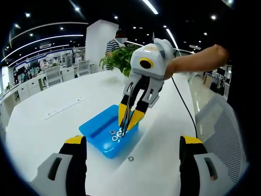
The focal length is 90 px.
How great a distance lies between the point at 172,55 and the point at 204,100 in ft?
10.899

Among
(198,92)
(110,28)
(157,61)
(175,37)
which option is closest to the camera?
(157,61)

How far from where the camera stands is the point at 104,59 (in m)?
0.675

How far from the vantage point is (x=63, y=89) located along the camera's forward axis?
1.932 feet

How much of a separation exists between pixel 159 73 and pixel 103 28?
3571mm

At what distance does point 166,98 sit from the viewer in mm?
517

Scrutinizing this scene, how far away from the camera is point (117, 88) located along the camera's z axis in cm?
63.0

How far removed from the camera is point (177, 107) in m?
0.417

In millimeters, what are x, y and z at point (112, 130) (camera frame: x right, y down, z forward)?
(-60, 108, 274)

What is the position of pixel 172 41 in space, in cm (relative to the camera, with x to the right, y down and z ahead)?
(255.5, -350.9, 410.7)

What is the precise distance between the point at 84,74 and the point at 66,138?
8.815 feet

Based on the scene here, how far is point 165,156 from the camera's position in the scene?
187 mm

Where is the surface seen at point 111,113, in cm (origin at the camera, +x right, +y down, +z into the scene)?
(-7.0, 5.7, 31.8)

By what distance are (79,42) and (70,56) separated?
2.636m

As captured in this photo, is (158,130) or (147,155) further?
(158,130)

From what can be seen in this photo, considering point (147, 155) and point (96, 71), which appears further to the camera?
point (96, 71)

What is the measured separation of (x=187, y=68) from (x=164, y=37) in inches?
210.51

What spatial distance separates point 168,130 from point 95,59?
3.245 metres

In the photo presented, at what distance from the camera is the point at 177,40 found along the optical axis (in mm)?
3886

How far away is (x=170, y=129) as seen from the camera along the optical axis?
283 mm

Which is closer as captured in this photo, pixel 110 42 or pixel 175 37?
pixel 110 42

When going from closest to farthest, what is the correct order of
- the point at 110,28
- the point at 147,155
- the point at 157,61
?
1. the point at 157,61
2. the point at 147,155
3. the point at 110,28

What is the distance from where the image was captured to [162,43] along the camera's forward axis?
0.454ft
